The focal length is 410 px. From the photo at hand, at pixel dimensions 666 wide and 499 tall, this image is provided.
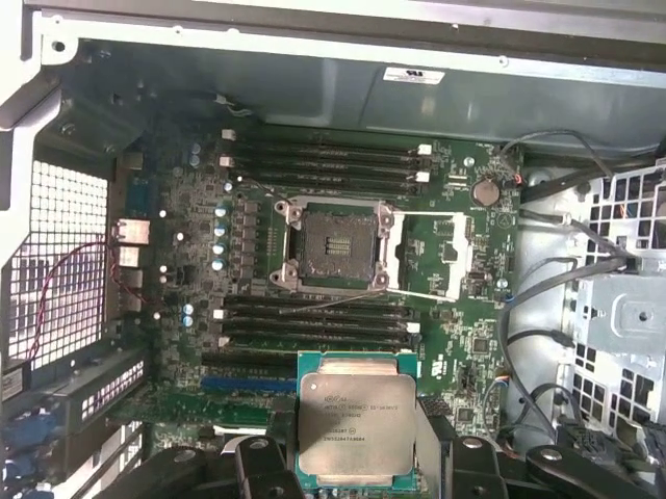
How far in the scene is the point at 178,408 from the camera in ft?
0.909

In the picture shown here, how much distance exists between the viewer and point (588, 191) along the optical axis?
0.344m

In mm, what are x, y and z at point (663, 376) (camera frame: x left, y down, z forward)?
(-210, 78, 258)

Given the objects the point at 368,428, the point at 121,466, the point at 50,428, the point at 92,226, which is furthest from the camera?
the point at 121,466

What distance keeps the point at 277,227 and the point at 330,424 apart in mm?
202

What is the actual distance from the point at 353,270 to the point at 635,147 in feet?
0.771

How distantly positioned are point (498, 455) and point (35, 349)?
22.7 centimetres

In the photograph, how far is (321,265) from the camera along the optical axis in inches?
12.85

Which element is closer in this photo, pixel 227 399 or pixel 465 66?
pixel 465 66

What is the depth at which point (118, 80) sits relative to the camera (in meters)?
0.231

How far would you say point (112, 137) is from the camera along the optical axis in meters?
0.251

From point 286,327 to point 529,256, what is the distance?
0.213m

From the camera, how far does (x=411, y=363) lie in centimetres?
15.8

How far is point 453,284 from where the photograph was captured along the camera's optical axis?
32.9cm

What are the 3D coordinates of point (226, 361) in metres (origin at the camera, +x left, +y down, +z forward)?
(0.084, 0.084, 0.323)

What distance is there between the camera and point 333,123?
12.33 inches

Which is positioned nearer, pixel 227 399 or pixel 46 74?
pixel 46 74

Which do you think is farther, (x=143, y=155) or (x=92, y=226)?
(x=143, y=155)

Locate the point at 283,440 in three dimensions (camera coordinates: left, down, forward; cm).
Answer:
(1.4, 5.2, 11.5)

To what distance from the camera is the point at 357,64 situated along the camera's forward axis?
20.7 centimetres

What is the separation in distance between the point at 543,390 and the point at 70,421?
1.077 feet

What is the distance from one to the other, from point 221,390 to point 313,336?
8.2 centimetres

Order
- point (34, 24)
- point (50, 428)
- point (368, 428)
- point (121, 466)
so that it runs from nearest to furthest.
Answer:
point (368, 428) < point (34, 24) < point (50, 428) < point (121, 466)
